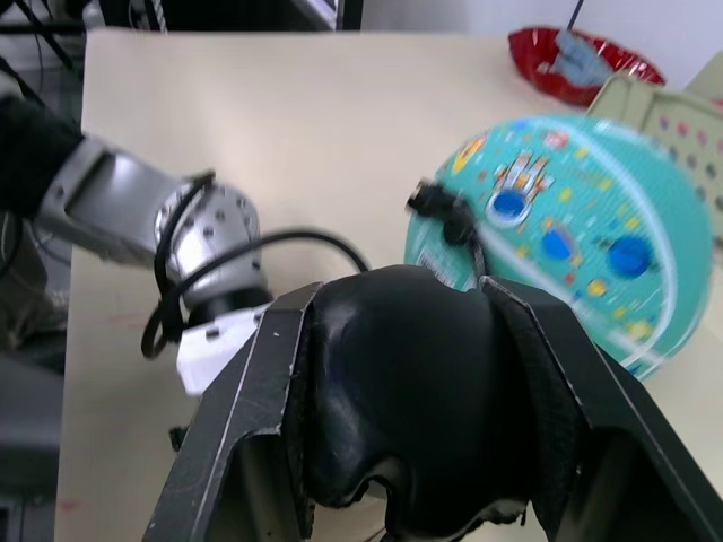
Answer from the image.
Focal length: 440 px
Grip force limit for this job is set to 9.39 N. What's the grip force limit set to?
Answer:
The grip force limit is 9.39 N.
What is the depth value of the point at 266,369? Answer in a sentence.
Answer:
The point at 266,369 appears at a camera distance of 65 mm.
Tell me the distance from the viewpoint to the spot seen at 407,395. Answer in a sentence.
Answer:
The depth of the spot seen at 407,395 is 67 mm.
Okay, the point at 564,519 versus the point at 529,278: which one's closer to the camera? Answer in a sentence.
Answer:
Looking at the point at 564,519 and the point at 529,278, the camera sits closer to the point at 564,519.
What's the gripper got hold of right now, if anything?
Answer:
There's a smooth, rounded black object between its jaws.
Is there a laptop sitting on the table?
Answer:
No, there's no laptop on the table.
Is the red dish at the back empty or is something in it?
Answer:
It has something in it, a crumpled blue-grey item that looks like cloth.
